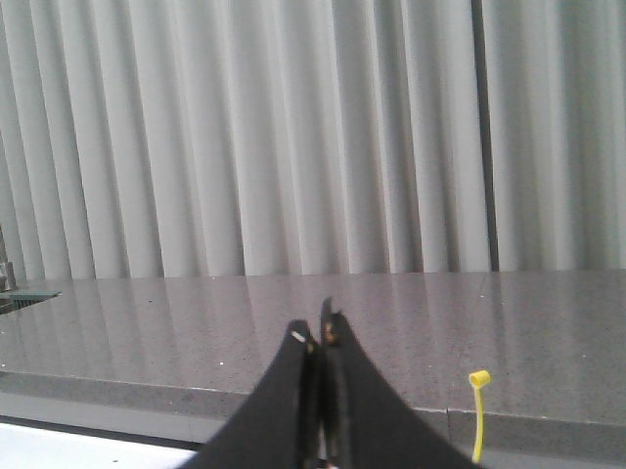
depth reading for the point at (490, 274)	107.7 cm
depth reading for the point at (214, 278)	138.5 cm
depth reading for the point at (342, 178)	120.0 cm
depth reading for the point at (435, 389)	58.4 cm
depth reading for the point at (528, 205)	107.0 cm
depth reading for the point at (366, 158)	119.2 cm
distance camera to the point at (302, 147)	122.7 cm
